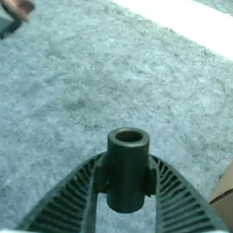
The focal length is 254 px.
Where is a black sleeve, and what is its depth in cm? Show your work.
Position in the image: (127, 166)
Edges: (126, 127), (127, 212)
Span in pixels = sqrt((127 - 126)**2 + (212 - 127)**2) = 85 px
Real span ~ 3.8 cm
Distance = focal length * real span / span in pixels = 254 * 3.8 / 85 = 11.4 cm
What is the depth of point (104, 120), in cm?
19.9
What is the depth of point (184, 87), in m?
0.225
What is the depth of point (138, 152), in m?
0.104
